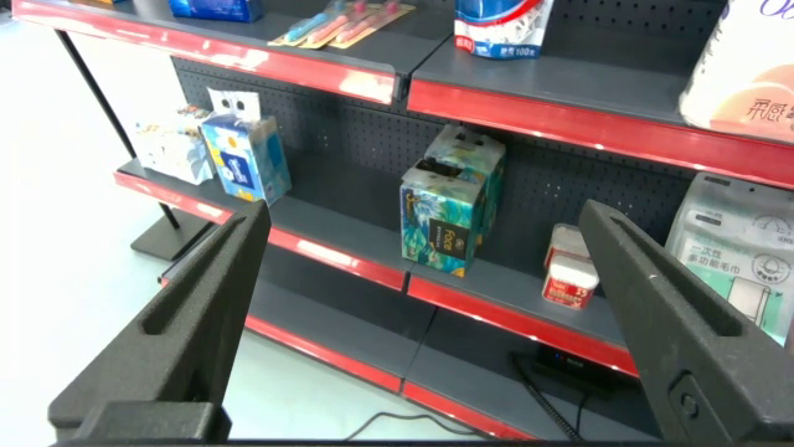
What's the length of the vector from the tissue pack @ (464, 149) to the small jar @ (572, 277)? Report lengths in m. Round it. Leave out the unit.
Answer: 0.30
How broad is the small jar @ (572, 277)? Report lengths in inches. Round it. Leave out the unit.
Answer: 3
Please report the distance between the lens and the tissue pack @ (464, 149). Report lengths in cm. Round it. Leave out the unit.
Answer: 76
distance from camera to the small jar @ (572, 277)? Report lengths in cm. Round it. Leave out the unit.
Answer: 70
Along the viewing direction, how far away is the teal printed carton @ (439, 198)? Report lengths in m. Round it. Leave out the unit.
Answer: 0.68
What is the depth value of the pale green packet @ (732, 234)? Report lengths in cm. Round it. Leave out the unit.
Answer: 68
